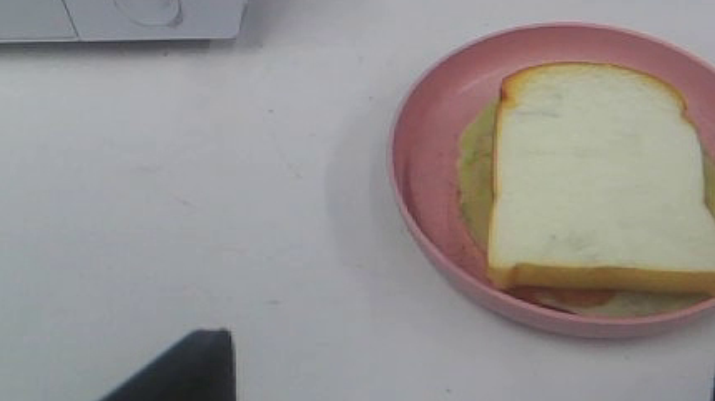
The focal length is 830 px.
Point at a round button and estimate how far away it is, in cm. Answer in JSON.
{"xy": [148, 2], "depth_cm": 48.0}
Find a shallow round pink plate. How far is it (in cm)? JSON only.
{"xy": [451, 94], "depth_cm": 48.5}
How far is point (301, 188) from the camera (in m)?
0.454
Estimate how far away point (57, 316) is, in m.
0.399
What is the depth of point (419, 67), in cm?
52.2
